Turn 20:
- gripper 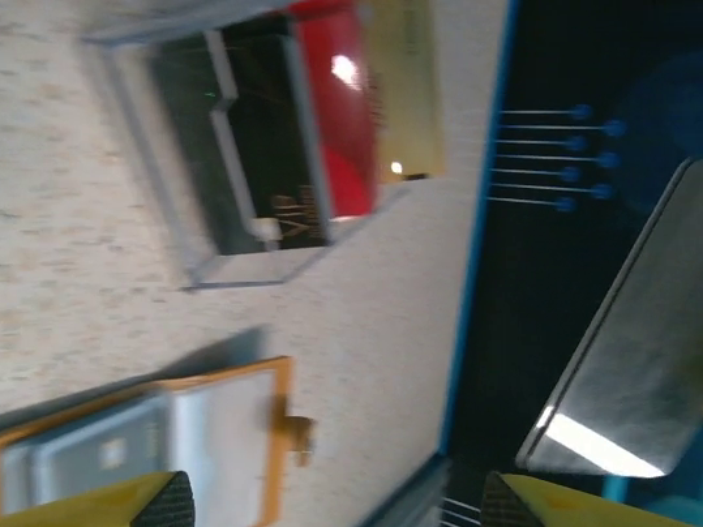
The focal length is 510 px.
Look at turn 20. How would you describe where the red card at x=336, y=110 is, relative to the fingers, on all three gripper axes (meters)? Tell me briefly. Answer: Looks like 0.002 m left, 0.052 m up and 0.157 m forward.
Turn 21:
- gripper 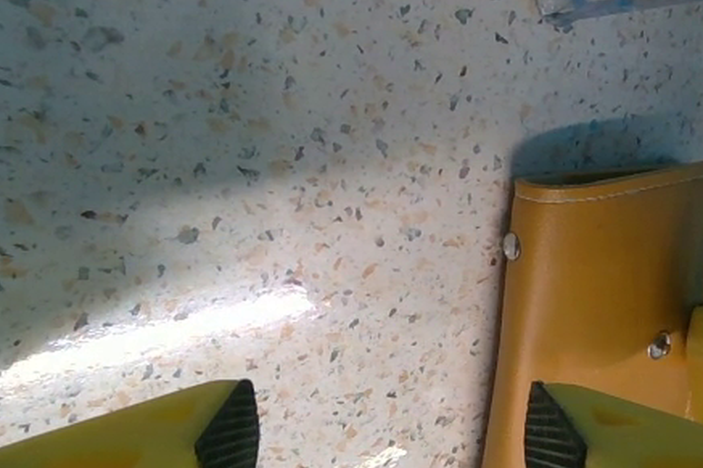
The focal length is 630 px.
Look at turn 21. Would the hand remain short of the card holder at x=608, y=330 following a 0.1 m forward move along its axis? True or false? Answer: False.
